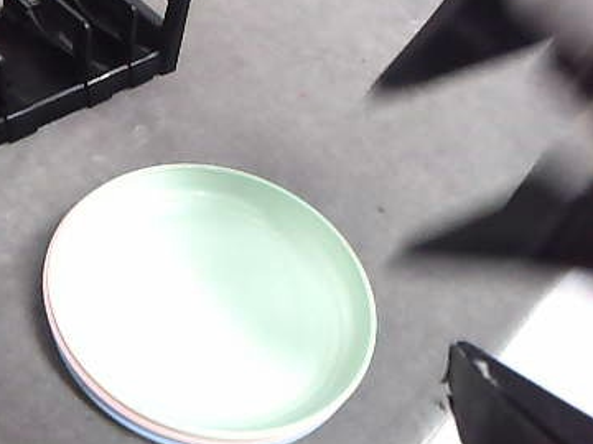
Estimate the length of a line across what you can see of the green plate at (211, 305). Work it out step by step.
Physical size: about 20.8 cm
Edges: (46, 303), (373, 303)
Size in the image = 373 - 46 = 327 px
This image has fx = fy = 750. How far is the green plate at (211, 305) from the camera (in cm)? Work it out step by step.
Distance = focal length * physical size / size in the image = 750 * 20.8 / 327 = 47.7 cm
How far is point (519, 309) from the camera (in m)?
0.547
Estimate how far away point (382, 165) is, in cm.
62.3
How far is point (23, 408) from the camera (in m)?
0.421
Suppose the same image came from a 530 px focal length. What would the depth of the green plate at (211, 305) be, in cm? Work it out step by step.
Distance = focal length * physical size / size in the image = 530 * 20.8 / 327 = 33.7 cm
